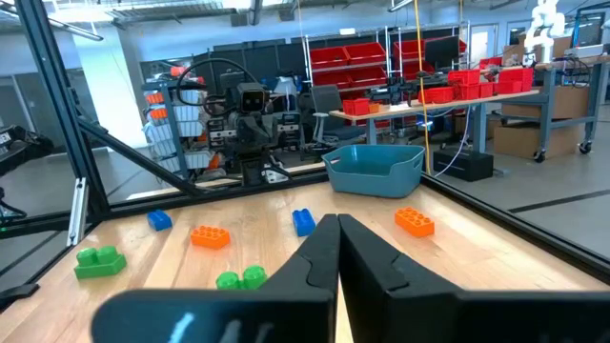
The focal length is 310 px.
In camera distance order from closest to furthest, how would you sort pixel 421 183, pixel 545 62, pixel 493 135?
1. pixel 421 183
2. pixel 545 62
3. pixel 493 135

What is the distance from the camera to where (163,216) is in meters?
0.615

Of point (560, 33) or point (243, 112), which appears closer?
point (243, 112)

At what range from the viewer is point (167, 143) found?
2646mm

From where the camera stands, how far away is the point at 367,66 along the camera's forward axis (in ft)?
13.976

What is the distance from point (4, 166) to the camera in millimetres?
636

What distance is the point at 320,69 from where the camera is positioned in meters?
4.198

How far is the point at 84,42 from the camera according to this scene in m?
4.426

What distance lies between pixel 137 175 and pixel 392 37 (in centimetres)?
401.0

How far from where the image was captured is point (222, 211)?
26.10 inches

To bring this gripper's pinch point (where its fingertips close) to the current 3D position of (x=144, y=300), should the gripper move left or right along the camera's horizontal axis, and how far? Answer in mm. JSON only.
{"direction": "left", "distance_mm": 29}

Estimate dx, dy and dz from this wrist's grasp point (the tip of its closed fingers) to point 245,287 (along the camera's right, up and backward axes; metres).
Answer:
(-0.082, -0.116, -0.253)

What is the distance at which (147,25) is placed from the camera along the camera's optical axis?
454.1 cm

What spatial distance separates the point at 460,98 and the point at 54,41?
9.358 ft

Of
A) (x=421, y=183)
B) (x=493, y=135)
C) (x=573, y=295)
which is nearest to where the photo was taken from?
(x=573, y=295)

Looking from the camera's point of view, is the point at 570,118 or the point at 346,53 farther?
the point at 346,53

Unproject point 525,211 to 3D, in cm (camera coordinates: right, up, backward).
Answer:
(158.0, -27.7, -219.6)

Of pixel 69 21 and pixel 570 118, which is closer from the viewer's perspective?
pixel 570 118

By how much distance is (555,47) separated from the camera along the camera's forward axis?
301.1 centimetres

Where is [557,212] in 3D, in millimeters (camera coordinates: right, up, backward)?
(1746, -274, -2119)

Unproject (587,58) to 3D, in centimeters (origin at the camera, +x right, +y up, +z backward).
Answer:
(274.5, 112.2, -297.6)

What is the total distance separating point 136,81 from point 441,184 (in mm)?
5152

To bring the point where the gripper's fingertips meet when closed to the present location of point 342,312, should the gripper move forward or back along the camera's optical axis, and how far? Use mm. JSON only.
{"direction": "forward", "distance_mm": 230}

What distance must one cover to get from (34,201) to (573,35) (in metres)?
5.780

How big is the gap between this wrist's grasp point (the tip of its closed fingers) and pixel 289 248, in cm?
38.8

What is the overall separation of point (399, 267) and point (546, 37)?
389.8 cm

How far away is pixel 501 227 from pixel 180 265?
19.45 inches
